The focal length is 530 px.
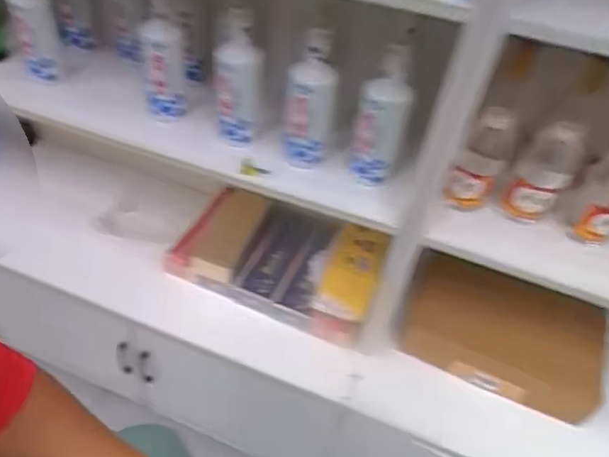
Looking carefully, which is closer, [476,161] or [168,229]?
[476,161]

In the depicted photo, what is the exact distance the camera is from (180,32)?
1.084 metres

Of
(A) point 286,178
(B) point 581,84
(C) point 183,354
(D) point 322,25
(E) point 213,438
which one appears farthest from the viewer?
(E) point 213,438

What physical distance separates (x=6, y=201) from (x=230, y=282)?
65.2 centimetres

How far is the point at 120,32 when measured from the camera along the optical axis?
1190 mm

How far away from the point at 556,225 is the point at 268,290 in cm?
55.3

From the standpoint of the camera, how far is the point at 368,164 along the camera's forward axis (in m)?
0.912

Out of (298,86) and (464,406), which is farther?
(464,406)

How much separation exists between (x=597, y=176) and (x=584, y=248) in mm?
107

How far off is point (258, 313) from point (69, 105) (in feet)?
1.969

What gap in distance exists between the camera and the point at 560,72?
29.35 inches

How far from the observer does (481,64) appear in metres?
0.665

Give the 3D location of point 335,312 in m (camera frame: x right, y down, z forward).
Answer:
(0.063, 0.175, 1.106)

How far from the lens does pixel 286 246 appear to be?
1.173 metres

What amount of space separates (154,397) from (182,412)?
3.27 inches

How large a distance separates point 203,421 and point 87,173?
0.760 meters

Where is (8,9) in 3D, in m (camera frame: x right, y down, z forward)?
(-0.573, -0.423, 1.017)

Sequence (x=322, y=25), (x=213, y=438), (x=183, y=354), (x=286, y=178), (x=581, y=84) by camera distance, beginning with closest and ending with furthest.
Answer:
(x=581, y=84) → (x=322, y=25) → (x=286, y=178) → (x=183, y=354) → (x=213, y=438)

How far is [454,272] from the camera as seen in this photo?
39.34 inches

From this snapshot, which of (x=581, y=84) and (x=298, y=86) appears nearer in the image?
(x=581, y=84)

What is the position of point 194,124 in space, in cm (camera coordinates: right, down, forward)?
(-21.3, -20.0, 103.1)

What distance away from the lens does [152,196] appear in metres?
1.444

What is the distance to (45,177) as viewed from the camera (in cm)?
141.3
